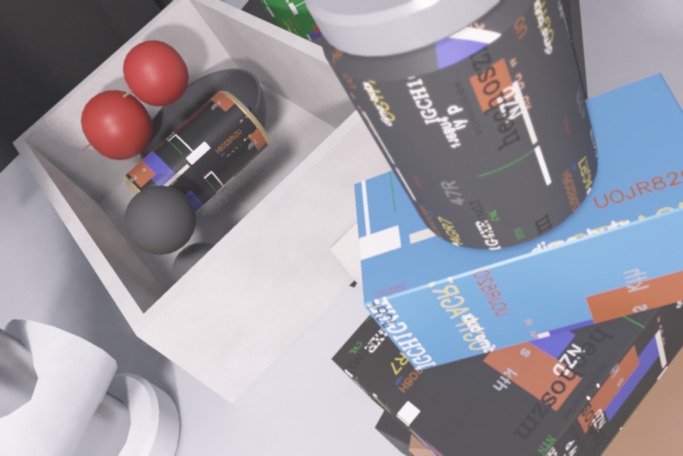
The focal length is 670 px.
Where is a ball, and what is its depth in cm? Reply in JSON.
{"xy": [160, 219], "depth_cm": 52.4}
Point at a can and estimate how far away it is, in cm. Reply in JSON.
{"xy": [203, 151], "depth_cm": 58.3}
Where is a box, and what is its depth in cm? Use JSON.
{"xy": [549, 270], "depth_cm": 26.0}
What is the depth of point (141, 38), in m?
0.743
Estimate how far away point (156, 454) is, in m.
0.518
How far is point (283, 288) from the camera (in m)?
0.520
